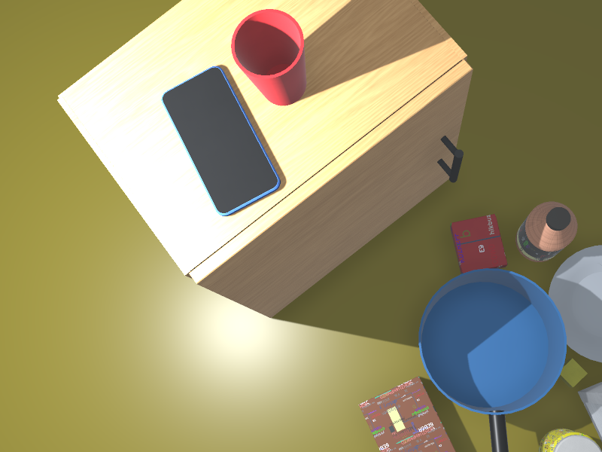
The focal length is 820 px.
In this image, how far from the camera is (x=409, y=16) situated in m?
0.853

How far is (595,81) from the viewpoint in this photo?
1.292m

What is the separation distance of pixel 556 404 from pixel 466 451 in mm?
149

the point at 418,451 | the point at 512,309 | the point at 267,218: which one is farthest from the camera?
the point at 512,309

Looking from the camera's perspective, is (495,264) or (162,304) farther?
(162,304)

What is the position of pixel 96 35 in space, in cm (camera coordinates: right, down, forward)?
(-35.3, -32.8, 141.6)

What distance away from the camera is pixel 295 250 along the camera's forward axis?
39.25 inches

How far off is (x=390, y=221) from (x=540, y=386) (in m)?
0.326

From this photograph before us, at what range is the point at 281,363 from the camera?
1.273 meters

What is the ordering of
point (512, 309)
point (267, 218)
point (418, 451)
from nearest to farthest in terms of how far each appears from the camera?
point (267, 218), point (418, 451), point (512, 309)

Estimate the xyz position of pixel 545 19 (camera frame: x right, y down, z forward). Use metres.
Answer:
(0.394, -0.332, 1.321)

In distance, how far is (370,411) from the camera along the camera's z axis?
1.180 m

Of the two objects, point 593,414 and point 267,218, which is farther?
point 593,414

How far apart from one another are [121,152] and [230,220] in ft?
0.462

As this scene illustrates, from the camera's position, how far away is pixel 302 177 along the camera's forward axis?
0.835m

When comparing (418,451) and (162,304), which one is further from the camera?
(162,304)

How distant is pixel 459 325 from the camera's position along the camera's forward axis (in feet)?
4.086

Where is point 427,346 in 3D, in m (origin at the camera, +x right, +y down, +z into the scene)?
(0.192, 0.184, 1.246)

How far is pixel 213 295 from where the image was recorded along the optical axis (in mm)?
1306

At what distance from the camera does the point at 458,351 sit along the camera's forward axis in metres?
1.238

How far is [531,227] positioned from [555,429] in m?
0.309

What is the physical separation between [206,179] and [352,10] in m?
0.236

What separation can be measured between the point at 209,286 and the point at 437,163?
40.8 centimetres
